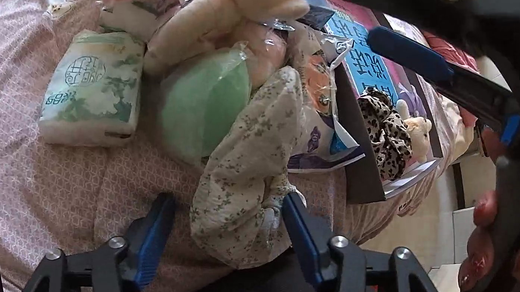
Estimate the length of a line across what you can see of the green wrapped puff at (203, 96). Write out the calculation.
Real size ≈ 5.8 cm
Edges: (164, 145), (240, 50)
Size in the image = √((240 − 164)² + (145 − 50)²) = 122 px
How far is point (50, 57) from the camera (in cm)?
11.4
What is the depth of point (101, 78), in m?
0.106
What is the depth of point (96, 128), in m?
0.097
